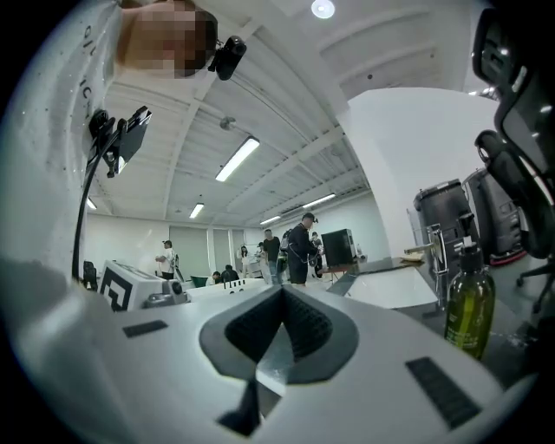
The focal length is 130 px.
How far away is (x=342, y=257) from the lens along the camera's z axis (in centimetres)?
171.6

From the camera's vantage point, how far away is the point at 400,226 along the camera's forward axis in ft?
3.38

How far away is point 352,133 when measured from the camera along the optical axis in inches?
55.51

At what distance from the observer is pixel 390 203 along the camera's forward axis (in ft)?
3.65

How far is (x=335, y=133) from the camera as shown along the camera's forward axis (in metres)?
2.05

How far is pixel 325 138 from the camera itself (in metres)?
2.19
